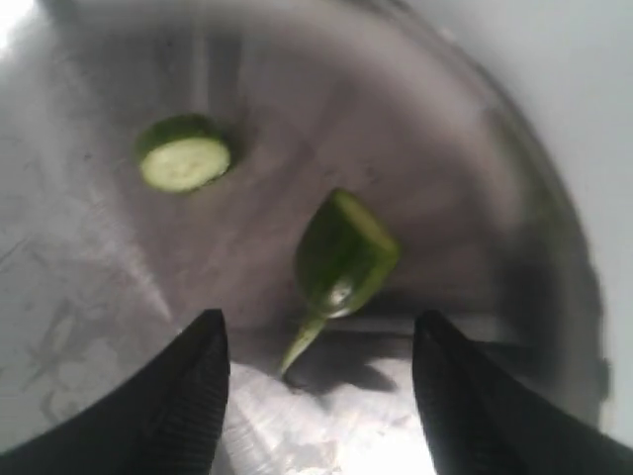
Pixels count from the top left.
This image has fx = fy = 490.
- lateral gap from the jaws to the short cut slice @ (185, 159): Left by 39 millimetres.
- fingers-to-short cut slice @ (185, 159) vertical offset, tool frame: Up by 37 millimetres.
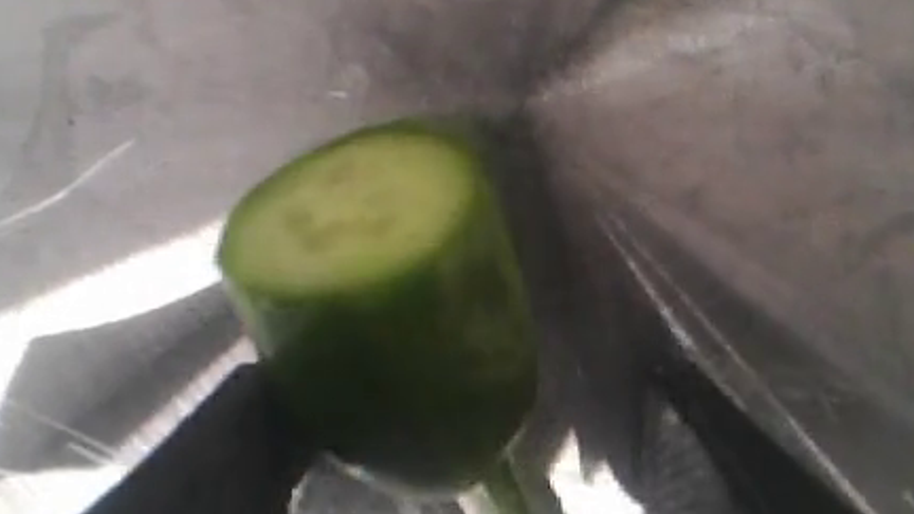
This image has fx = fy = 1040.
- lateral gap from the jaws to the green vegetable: Left by 8 millimetres.
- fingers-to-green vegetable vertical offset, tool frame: Up by 25 millimetres.
